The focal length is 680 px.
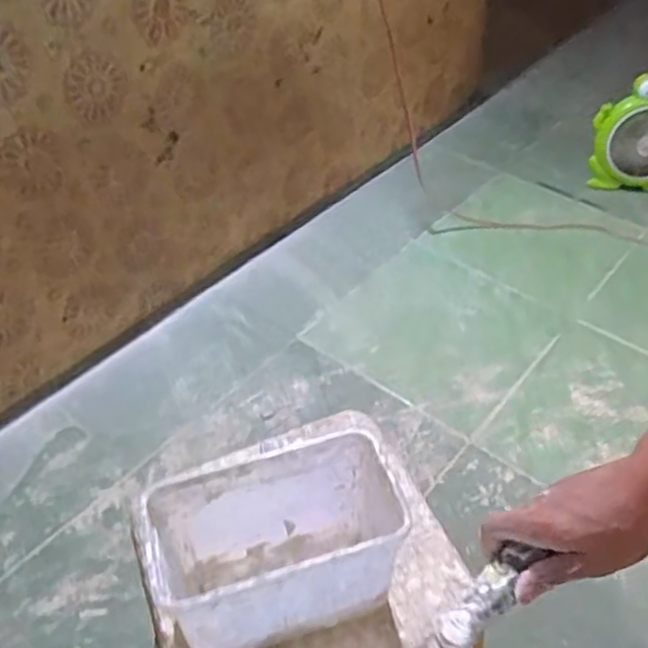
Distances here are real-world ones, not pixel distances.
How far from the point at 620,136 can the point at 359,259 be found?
74.7cm

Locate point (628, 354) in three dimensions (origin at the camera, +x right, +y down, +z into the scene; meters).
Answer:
(0.603, 0.060, 1.312)

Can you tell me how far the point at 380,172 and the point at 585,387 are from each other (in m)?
0.841

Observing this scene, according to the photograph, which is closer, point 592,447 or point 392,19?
point 592,447

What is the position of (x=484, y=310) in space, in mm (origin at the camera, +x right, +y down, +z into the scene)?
(339, -28, 1416)

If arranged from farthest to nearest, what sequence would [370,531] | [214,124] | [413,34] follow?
1. [413,34]
2. [214,124]
3. [370,531]

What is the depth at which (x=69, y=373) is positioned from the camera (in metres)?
1.273

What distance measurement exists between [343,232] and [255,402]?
55.5 cm

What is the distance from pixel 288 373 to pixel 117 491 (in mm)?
368

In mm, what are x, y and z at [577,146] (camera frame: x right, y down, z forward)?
(754, -527, 1981)

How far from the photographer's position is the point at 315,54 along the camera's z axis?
4.644 feet

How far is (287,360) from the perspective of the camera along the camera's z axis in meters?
1.318

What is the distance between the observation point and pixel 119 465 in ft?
3.776

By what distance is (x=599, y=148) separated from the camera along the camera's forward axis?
1.712 m

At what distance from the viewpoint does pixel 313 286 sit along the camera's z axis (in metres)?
1.482

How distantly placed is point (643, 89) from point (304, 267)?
93.1 cm

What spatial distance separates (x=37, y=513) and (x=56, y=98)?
637 mm

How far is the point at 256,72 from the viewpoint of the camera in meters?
1.305

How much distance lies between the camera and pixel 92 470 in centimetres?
114.1

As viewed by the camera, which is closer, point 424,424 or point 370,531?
point 370,531

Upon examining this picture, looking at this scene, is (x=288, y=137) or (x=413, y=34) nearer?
(x=288, y=137)

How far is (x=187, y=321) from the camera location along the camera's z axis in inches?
54.85

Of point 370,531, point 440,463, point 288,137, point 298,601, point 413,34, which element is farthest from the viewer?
point 413,34
